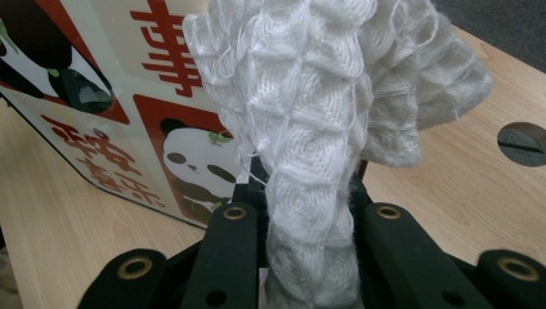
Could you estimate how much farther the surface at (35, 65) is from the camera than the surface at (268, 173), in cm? About 10.9cm
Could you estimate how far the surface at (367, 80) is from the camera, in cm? About 6.5cm
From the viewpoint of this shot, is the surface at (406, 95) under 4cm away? No
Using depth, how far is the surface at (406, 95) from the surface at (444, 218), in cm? About 24.2cm
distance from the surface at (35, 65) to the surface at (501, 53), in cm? About 44.6cm
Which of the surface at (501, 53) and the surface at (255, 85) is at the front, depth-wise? The surface at (255, 85)
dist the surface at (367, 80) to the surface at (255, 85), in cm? About 2.6cm
